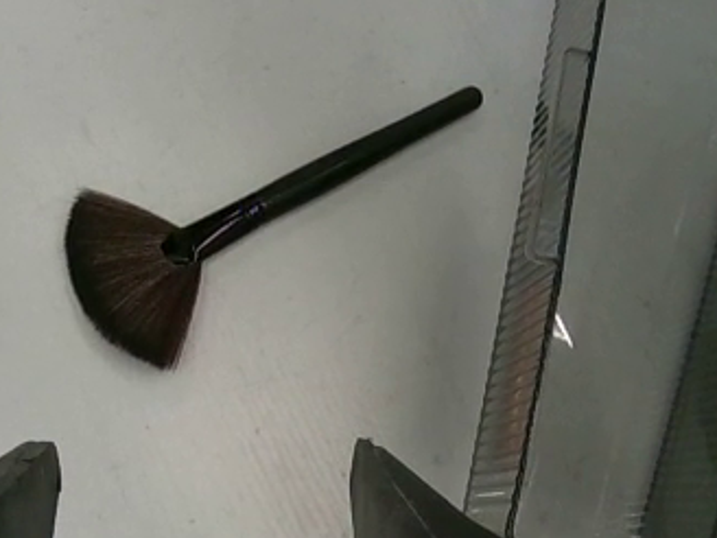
The scene depth at pixel (x=516, y=361) is 27.5cm.
Seen from the camera, pixel (x=291, y=200) lies at a depth of 35.4cm.
From pixel (x=597, y=296) to pixel (x=431, y=169) it is 8.7cm.
A string stretched from pixel (x=291, y=200) to pixel (x=516, y=361) would measure 12.4cm.
The z-distance from the camera to pixel (x=296, y=200) is 35.6cm.
